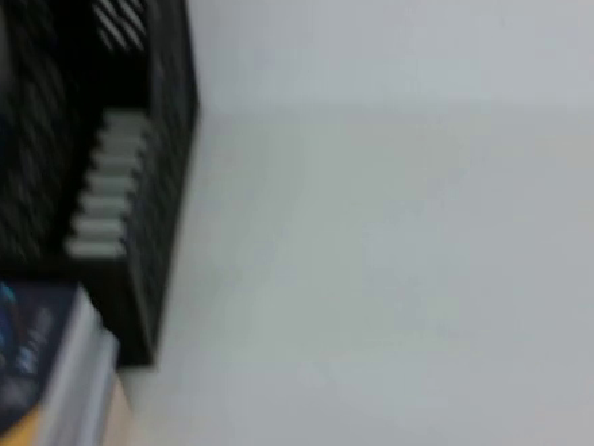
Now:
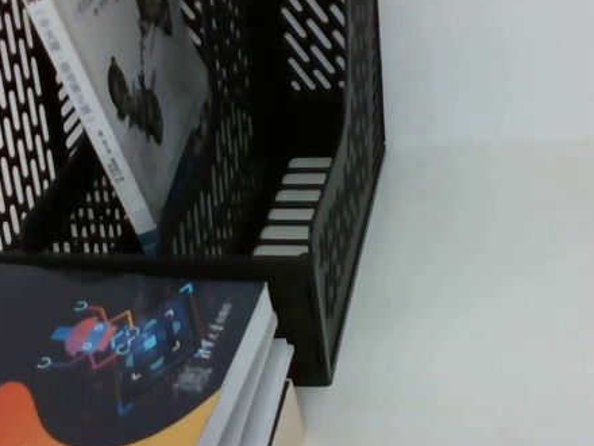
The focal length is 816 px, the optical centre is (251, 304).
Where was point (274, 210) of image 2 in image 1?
[89, 170]
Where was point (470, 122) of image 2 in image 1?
[277, 81]
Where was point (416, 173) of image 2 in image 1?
[228, 132]
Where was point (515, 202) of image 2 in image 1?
[317, 165]
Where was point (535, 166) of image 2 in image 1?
[335, 128]
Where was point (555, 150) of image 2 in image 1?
[354, 111]
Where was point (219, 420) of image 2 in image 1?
[44, 431]
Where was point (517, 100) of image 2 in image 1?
[320, 63]
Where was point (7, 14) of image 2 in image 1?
out of view
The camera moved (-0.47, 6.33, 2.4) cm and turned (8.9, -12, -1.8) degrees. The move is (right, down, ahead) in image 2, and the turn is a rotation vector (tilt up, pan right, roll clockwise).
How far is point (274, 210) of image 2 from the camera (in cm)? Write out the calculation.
Same point in image 1: (89, 170)
Lens distortion: small
With the camera's turn undone = (89, 170) rotated by (-8.9, 12, 1.8) degrees = (265, 297)
Shift in y = 297 − 210 = 87 px
Pixels from centre = 297 − 304 = -7 px
Depth = (focal length × move down − pixels from centre × move ahead) ÷ shift = (816 × 6.33 − (-7) × 2.4) ÷ 87 = (5165.28 − (-16.8)) ÷ 87 = 5182.08 ÷ 87 = 59.6 cm
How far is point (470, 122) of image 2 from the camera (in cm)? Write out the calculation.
Same point in image 1: (277, 81)
Lens distortion: small
With the camera's turn undone = (277, 81) rotated by (-8.9, 12, 1.8) degrees = (454, 212)
Shift in y = 212 − 122 = 90 px
Pixels from centre = 212 − 304 = -92 px
Depth = (focal length × move down − pixels from centre × move ahead) ÷ shift = (816 × 6.33 − (-92) × 2.4) ÷ 90 = (5165.28 − (-220.8)) ÷ 90 = 5386.08 ÷ 90 = 59.8 cm
